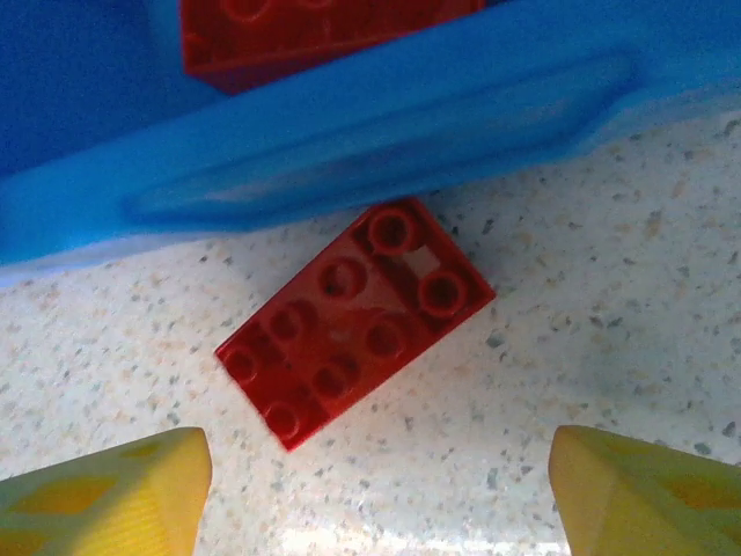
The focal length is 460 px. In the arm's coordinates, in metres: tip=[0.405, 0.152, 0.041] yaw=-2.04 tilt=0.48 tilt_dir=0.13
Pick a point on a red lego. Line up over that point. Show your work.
Red lego: pixel (391, 284)
Spot straight below the gripper: (408, 406)
Offset right in the image ≈ 0.001 m
Offset up in the image ≈ 0.034 m
Image right, in the arm's axes = (cos(yaw), sin(yaw)) = (cos(-2.04), sin(-2.04)) = (-0.452, -0.892)
Image up, in the arm's axes = (-sin(yaw), cos(yaw)) = (0.892, -0.452)
Move = offset right × image right + offset up × image up = 0.001 × (-0.452, -0.892) + 0.034 × (0.892, -0.452) = (0.030, -0.016) m
Goal = tip + move = (0.405, 0.152) + (0.030, -0.016) = (0.435, 0.136) m
Length of the move = √(0.030² + (-0.016)²) = 0.034 m
Already lined up (within 0.02 m)? 0.034 ≥ 0.02, so no
